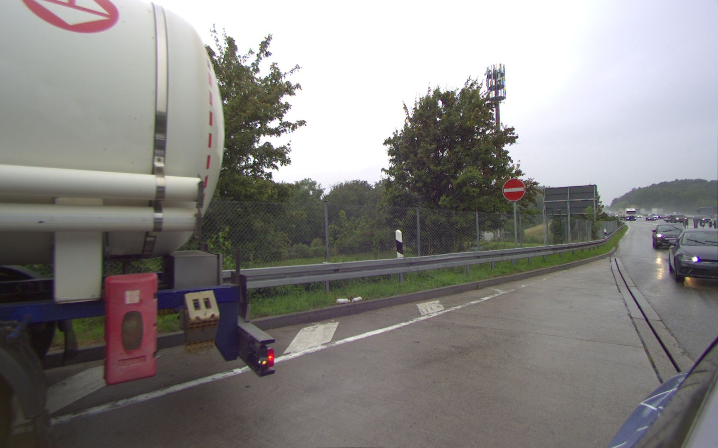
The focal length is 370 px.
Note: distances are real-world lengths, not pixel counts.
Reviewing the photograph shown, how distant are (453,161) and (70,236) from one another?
1899cm

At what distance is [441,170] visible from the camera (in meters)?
18.2

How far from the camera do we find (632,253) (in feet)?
64.3

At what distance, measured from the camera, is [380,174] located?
20.3 meters

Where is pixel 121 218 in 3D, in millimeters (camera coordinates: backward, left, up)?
(-2221, 1391, 7)

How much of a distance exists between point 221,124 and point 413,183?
16.1 metres

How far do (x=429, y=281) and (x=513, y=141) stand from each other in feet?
44.5

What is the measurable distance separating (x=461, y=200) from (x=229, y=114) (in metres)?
16.8

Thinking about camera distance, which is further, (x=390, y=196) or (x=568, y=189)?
(x=568, y=189)

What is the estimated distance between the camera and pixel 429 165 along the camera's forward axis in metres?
18.3

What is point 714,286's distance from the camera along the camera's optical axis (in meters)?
9.18

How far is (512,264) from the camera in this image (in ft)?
37.5

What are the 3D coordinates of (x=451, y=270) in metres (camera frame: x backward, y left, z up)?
(-10.26, -2.69, -1.35)

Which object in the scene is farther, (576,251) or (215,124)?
(576,251)

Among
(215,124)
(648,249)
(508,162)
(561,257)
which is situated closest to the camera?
(215,124)

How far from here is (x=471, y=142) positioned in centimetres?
1929

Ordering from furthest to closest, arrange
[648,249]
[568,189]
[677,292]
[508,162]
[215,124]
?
[568,189] → [648,249] → [508,162] → [677,292] → [215,124]

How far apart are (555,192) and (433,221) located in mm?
24276

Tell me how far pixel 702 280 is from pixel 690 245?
93 cm

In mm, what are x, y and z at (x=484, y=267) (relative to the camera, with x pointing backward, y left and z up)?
(-10930, -3839, -1341)

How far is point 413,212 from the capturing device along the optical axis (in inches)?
709

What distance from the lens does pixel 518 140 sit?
19.4 m

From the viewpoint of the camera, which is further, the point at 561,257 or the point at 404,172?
the point at 404,172
